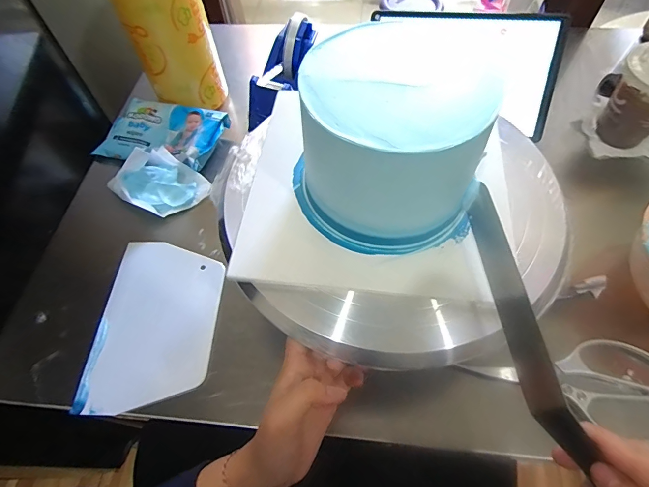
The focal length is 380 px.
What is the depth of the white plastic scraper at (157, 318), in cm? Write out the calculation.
Endpoints: (171, 244), (113, 416)
Physical span ≈ 19.6 cm
Span in the image = √((171 − 113)² + (416 − 244)²) = 182 px
Distance from the camera = focal length × physical span / span in the image = 380 × 19.6 / 182 = 40.9 cm
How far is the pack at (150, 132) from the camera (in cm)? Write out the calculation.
Endpoints: (91, 154), (230, 120)
Physical span ≈ 19.9 cm
Span in the image = √((230 − 91)² + (154 − 120)²) = 143 px
Distance from the camera = focal length × physical span / span in the image = 380 × 19.9 / 143 = 52.9 cm
